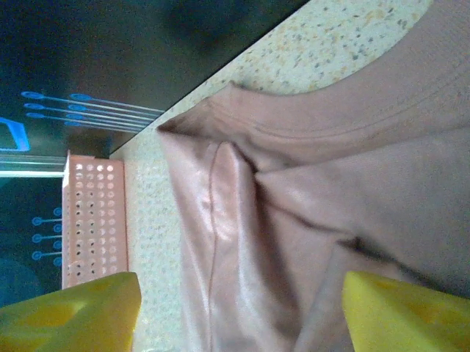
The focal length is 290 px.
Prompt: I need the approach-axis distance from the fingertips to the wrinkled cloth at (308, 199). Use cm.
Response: The wrinkled cloth at (308, 199): 5.7cm.

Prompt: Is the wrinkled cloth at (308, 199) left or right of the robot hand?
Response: I'd say right.

